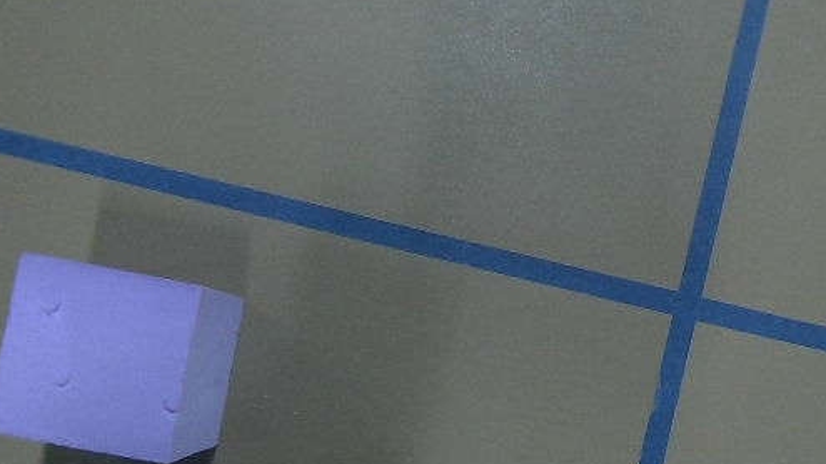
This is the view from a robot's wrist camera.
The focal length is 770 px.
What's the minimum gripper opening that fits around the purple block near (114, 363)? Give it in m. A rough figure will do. 0.08m
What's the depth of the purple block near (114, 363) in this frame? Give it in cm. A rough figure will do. 26cm
